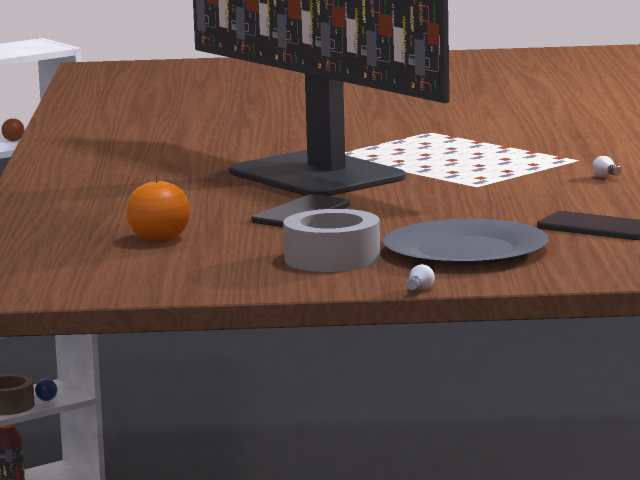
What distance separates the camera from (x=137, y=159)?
3275 mm

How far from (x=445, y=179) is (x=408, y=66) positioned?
0.227 metres

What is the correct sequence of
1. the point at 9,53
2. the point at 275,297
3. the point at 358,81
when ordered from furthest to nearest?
1. the point at 9,53
2. the point at 358,81
3. the point at 275,297

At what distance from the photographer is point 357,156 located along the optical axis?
10.666 ft

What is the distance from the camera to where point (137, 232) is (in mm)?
2800

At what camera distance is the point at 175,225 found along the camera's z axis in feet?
9.151

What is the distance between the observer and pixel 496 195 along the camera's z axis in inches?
118.09

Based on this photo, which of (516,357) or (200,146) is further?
(516,357)

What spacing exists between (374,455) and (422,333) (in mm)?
821

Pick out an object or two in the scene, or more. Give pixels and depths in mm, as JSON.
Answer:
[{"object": "monitor", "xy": [330, 58], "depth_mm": 3060}]

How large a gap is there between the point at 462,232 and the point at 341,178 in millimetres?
332

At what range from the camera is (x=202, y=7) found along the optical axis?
328.6 centimetres

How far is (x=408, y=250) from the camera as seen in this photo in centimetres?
269.9

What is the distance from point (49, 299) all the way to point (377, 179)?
2.111 feet

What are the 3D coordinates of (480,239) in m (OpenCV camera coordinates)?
(0.198, -0.001, 2.766)

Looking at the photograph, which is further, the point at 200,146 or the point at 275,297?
the point at 200,146

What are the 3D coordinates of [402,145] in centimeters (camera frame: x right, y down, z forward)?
(12.2, -13.9, 331.3)

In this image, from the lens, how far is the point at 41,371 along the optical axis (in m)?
5.075
